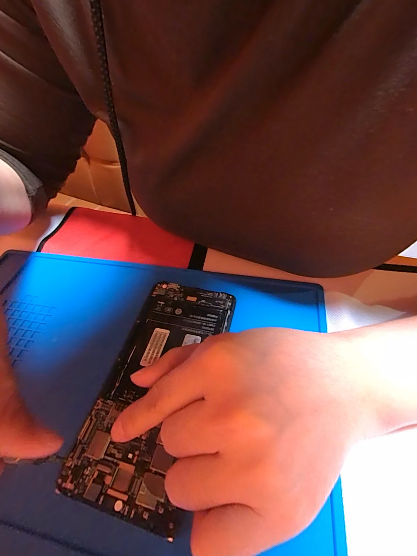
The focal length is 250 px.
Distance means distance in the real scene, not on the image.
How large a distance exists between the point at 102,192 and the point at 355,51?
733 millimetres

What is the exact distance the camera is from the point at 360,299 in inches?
8.30

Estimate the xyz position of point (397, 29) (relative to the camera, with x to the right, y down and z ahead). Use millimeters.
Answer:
(75, -99, 101)

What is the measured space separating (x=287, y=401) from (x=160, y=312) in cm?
12.7

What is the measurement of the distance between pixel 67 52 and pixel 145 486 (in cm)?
26.8

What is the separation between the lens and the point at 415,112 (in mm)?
105

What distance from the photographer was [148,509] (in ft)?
0.42

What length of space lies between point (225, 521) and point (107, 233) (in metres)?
0.27

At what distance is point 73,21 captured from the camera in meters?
0.16

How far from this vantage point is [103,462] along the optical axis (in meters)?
0.14

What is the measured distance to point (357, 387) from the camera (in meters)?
0.12

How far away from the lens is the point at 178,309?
20.8cm

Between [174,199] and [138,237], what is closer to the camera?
[174,199]

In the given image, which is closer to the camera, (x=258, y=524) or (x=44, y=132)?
(x=258, y=524)

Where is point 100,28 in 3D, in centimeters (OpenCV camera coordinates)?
(-5.6, -13.0, 13.2)

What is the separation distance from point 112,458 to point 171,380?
6.4 centimetres

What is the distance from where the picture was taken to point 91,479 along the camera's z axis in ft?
0.45

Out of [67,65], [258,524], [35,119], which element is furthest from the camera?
[35,119]

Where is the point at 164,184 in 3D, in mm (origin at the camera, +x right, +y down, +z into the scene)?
(-37, -80, 216)

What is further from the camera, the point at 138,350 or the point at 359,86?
the point at 138,350

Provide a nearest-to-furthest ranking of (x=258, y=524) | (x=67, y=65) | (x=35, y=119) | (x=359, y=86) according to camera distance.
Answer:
(x=258, y=524)
(x=359, y=86)
(x=67, y=65)
(x=35, y=119)

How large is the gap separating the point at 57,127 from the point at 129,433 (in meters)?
0.27

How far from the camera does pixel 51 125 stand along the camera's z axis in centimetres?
23.5
